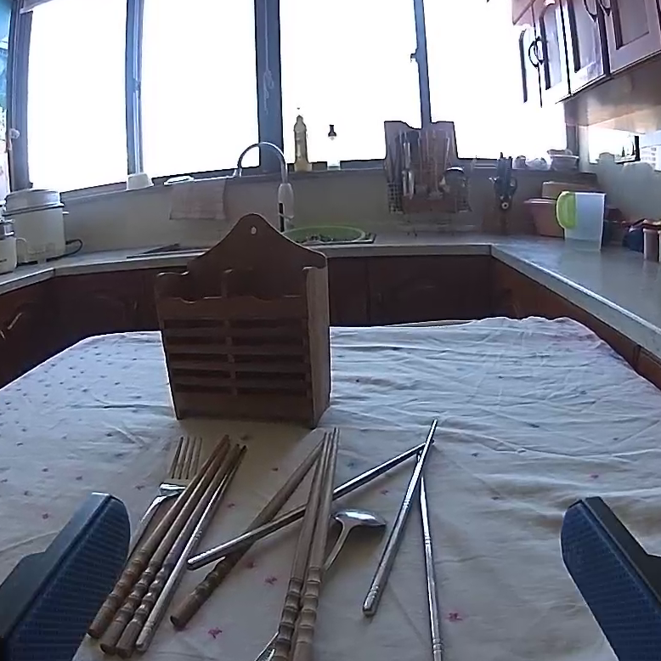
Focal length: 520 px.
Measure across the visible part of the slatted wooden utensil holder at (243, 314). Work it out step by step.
Actual size ≈ 19.1 cm
Edge pixels: (240, 220), (245, 418)
Size in pixels = √((245 - 240)² + (418 - 220)²) = 198 px
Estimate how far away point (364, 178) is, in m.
1.97
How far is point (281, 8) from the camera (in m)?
1.98
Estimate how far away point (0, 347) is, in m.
1.32
